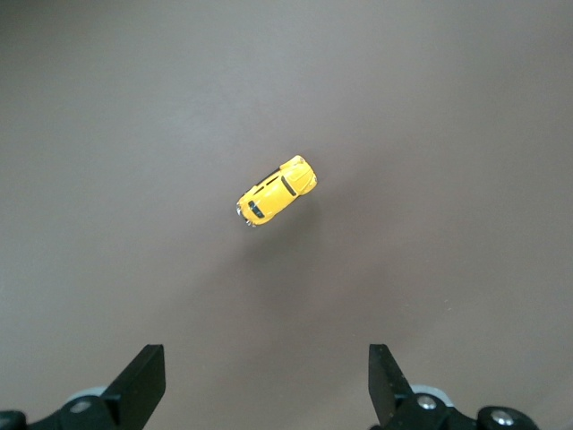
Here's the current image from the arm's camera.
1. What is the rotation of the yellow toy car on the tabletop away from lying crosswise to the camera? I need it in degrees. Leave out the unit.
35
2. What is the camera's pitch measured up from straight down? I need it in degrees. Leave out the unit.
12
